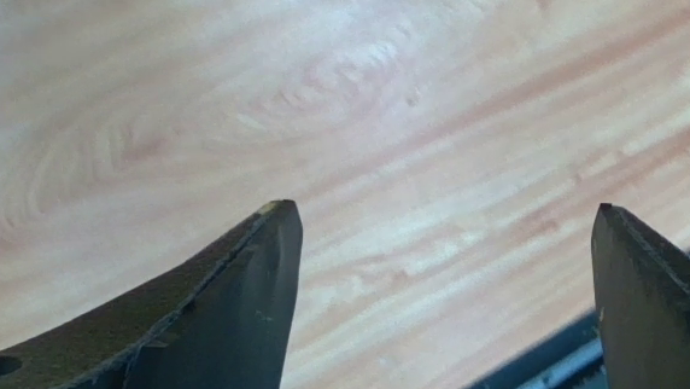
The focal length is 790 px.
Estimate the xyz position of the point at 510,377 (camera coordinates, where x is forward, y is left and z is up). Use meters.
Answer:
(0.383, -0.082, -0.089)

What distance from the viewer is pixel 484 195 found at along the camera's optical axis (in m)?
0.336

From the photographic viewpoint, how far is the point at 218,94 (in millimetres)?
281

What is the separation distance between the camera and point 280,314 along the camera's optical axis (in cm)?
13.6

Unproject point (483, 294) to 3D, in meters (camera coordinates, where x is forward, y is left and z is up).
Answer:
(0.357, -0.064, -0.045)

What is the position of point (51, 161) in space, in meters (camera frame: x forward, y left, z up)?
(0.272, 0.095, 0.012)

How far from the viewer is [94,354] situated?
0.266 ft

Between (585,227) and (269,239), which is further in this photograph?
(585,227)

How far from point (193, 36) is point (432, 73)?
3.64 inches

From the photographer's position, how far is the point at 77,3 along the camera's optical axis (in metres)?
0.255

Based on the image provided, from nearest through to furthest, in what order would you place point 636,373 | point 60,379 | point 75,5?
point 60,379 → point 636,373 → point 75,5

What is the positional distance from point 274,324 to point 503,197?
0.224m

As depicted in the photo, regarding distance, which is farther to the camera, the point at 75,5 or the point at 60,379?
the point at 75,5

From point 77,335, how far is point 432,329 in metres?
0.277

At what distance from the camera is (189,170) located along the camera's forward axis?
289mm

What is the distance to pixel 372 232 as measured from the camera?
12.75 inches

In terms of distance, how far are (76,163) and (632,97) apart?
0.233 meters

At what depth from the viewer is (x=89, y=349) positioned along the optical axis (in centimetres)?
8.3

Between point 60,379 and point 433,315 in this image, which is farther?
point 433,315

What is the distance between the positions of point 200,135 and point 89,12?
55 millimetres

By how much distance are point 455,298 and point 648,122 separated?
0.400 ft

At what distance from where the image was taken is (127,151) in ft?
0.913

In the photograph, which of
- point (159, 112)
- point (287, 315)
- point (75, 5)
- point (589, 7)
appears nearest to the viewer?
point (287, 315)
